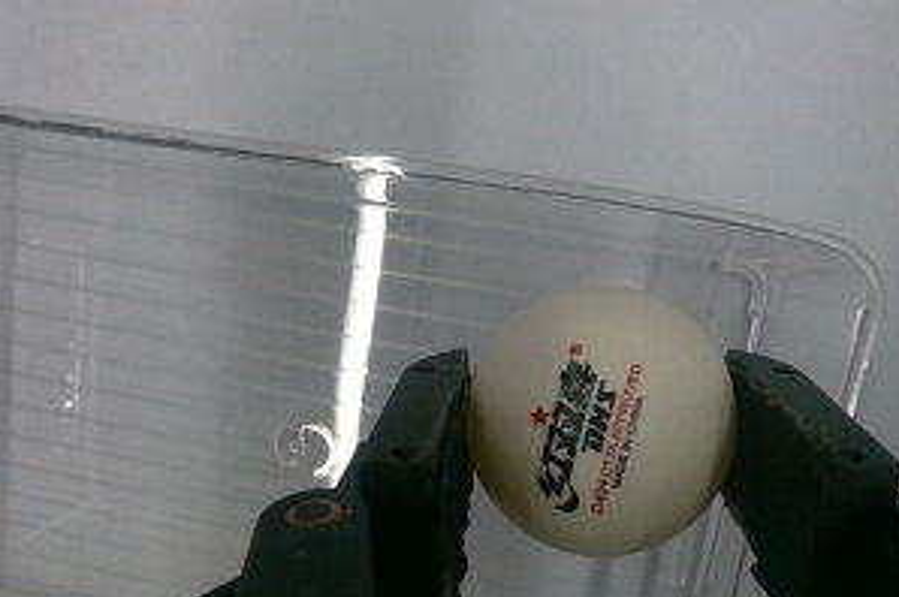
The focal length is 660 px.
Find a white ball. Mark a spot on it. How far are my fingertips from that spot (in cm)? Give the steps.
Where the fingertips would meet: at (595, 405), depth ≈ 11.4 cm
White ball: at (598, 396), depth ≈ 7.8 cm
Forward = object depth − fingertip depth = 7.8 − 11.4 = -3.6 cm
Right of the fingertips ≈ -0.3 cm
Down from the fingertips ≈ -0.3 cm
Total distance = √(forward² + right² + down²) = √((-3.6)² + (-0.3)² + (-0.3)²) = 3.6 cm
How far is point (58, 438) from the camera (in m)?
0.22
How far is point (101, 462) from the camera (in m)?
0.22
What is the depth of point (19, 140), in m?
0.20
